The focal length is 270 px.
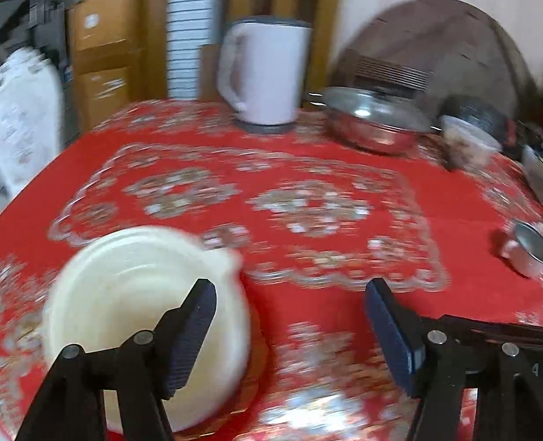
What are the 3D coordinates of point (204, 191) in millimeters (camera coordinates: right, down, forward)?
(-99, -42, 392)

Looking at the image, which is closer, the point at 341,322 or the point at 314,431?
the point at 314,431

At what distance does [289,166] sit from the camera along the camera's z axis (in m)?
0.460

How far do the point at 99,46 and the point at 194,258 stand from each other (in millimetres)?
1250

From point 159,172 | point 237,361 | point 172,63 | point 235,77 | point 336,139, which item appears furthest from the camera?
point 172,63

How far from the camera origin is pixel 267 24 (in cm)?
40.4

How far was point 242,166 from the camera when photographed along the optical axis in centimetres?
45.0

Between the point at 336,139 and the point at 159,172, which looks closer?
the point at 159,172

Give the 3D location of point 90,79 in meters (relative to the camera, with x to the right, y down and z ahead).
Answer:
(-0.866, -0.645, 0.939)

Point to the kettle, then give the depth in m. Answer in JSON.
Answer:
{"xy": [266, 70], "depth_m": 0.472}

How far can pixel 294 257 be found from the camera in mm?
312

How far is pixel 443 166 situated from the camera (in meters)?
0.532

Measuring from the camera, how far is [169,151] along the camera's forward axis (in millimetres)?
477

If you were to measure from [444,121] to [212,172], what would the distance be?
22.02 inches

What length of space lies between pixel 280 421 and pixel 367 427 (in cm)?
7.5

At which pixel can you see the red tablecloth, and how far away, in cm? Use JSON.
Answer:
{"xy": [458, 232], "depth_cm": 36.1}

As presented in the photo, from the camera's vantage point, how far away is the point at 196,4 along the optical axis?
82.2cm

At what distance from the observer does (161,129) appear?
1.802ft

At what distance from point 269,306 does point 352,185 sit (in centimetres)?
26.1
